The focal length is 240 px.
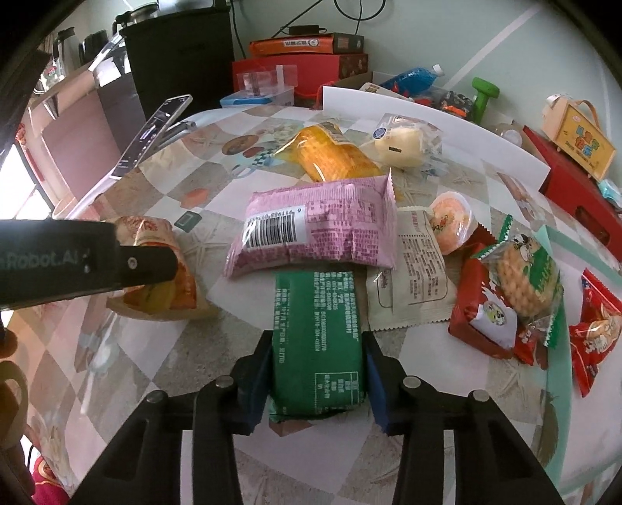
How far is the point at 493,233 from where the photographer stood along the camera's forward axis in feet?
0.573

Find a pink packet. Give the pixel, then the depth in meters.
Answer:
(315, 229), 0.122 meters

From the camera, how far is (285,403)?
0.294 ft

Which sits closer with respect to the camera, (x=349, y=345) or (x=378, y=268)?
(x=349, y=345)

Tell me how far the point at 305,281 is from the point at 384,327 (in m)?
0.054

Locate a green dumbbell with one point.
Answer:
(484,97)

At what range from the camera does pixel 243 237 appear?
0.137 meters

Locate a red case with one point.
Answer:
(575, 183)

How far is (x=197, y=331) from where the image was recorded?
0.130 meters

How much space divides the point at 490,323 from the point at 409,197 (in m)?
0.135

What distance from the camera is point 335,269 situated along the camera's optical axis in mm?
150

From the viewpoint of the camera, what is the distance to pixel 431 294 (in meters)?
0.133

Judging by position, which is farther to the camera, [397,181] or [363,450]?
[397,181]

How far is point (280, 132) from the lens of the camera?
0.267 m

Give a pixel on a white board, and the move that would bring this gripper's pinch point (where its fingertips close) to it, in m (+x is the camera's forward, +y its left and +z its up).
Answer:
(428, 117), offset (0.148, -0.172, 0.277)

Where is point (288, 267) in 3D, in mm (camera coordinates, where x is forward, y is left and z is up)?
(153, 17, 4)

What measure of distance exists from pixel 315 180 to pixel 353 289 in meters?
0.112

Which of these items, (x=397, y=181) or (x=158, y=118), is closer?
(x=397, y=181)

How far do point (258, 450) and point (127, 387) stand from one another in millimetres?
95

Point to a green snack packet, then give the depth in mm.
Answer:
[317, 334], 105 mm

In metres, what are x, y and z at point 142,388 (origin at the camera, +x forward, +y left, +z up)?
(0.108, 0.108, -0.072)

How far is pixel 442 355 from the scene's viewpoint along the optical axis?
0.395 ft

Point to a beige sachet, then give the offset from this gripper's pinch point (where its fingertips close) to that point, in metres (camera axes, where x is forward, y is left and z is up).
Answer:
[416,264], offset (0.007, -0.060, 0.042)
